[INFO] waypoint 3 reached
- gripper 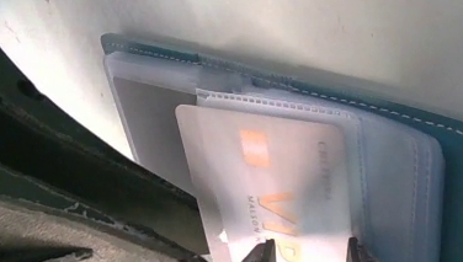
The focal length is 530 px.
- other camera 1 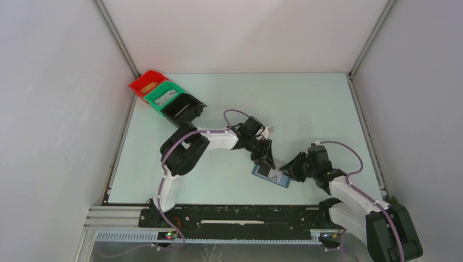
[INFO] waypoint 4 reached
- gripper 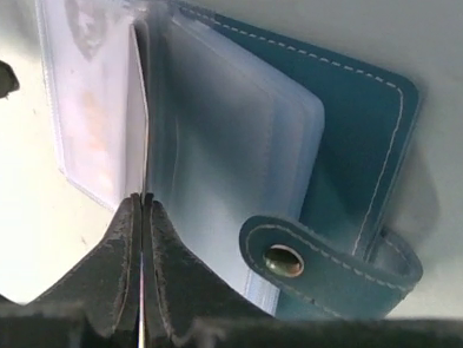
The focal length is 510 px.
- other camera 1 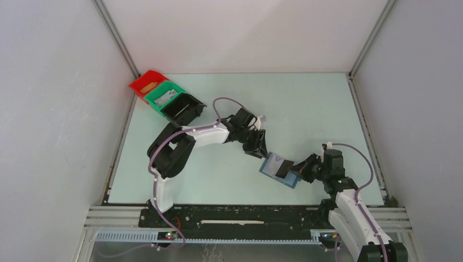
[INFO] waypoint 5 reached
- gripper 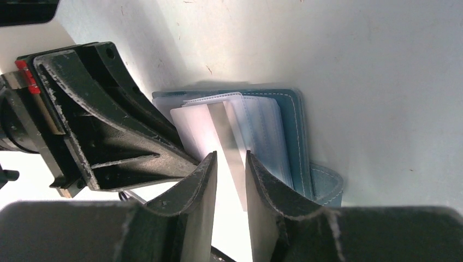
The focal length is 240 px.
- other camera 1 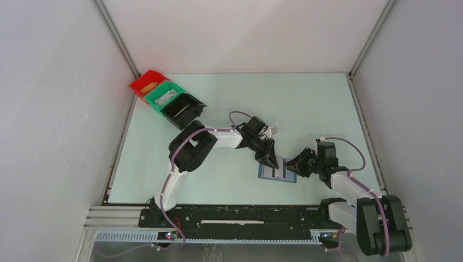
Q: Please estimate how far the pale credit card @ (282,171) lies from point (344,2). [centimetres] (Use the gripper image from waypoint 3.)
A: 5 cm.
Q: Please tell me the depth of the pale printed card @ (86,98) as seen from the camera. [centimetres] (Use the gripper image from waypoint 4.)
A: 19 cm.
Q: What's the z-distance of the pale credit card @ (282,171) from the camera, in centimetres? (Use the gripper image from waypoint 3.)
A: 15 cm.
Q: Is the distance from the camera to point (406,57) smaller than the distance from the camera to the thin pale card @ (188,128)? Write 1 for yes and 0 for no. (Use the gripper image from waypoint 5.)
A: 1
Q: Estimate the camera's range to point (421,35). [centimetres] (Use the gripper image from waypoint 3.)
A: 11 cm.
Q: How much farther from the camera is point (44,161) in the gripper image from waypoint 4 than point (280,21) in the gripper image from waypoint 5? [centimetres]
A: 17 cm.
